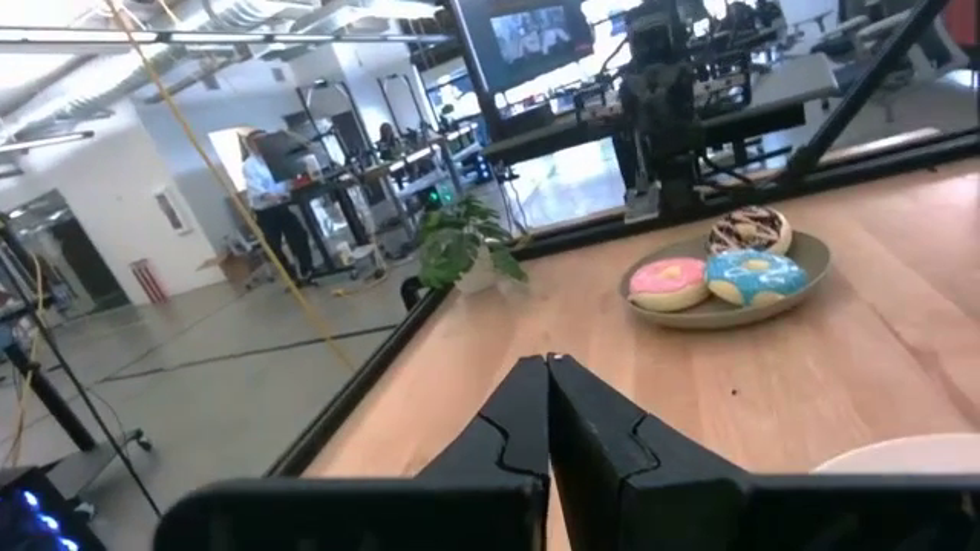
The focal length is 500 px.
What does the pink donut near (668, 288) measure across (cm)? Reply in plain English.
Just about 6.9cm.
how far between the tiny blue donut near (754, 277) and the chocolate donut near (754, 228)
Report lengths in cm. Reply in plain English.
It's about 11.3cm.
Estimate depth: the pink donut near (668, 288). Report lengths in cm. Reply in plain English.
Somewhere near 47.6cm.
